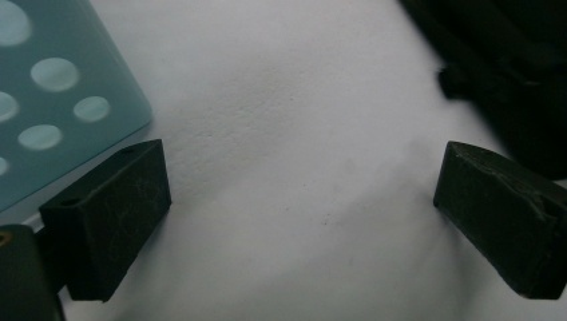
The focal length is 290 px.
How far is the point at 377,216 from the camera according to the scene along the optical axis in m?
0.097

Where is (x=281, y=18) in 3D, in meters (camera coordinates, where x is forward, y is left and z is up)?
(0.134, 0.001, 0.066)

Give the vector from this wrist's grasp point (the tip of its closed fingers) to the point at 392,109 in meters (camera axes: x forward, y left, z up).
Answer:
(0.007, -0.038, 0.016)

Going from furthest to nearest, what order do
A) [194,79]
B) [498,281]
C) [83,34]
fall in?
1. [194,79]
2. [498,281]
3. [83,34]

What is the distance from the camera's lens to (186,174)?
0.333 ft

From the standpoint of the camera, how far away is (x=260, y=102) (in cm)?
11.5

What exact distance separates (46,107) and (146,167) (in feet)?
0.102

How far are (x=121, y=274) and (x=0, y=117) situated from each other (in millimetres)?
50

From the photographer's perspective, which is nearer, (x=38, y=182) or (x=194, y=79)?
(x=38, y=182)

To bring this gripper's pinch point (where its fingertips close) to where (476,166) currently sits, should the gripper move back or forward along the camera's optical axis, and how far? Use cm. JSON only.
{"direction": "back", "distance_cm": 3.9}

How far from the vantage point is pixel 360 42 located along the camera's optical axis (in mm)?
130

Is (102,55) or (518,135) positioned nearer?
(102,55)

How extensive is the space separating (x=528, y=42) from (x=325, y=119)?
0.271ft

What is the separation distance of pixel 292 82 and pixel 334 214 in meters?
0.057

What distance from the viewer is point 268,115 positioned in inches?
4.43

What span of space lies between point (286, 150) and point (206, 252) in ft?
0.144

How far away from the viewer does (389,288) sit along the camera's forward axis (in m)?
0.088

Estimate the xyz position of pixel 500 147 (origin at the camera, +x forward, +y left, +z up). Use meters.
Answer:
(0.101, -0.076, 0.005)

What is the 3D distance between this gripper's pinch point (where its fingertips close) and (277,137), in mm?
8

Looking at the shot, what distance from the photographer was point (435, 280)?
0.090 meters

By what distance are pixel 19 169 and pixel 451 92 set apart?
0.156 m

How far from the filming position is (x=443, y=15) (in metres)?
0.129

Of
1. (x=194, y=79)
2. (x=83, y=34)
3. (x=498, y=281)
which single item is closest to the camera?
(x=83, y=34)

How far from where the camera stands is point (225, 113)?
112 millimetres

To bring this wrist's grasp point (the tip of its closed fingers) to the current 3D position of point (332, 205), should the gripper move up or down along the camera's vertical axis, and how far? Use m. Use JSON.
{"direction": "down", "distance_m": 0.020}

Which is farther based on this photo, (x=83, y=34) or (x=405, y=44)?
(x=405, y=44)

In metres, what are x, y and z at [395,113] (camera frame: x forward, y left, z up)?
(0.114, -0.044, 0.019)
